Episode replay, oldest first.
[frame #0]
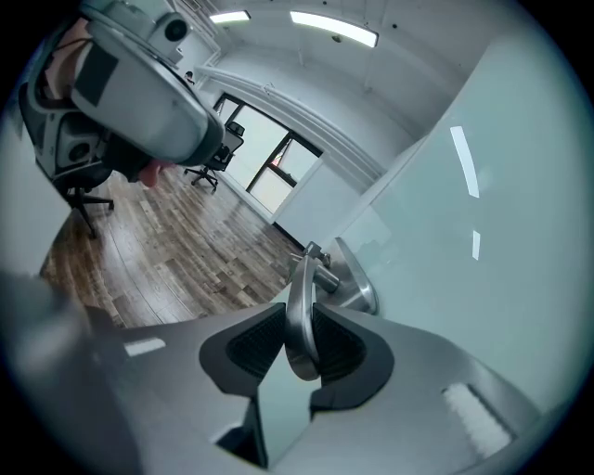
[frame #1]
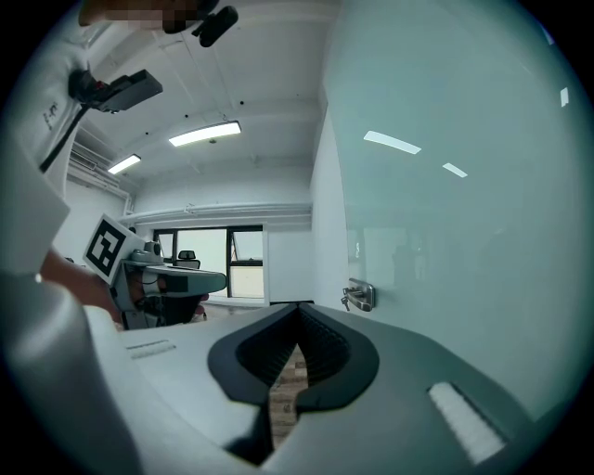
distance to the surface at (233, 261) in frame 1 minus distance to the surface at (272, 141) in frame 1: 0.66 m.
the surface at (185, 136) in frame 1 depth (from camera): 1.44 m.
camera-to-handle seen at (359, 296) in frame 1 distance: 0.42 m.
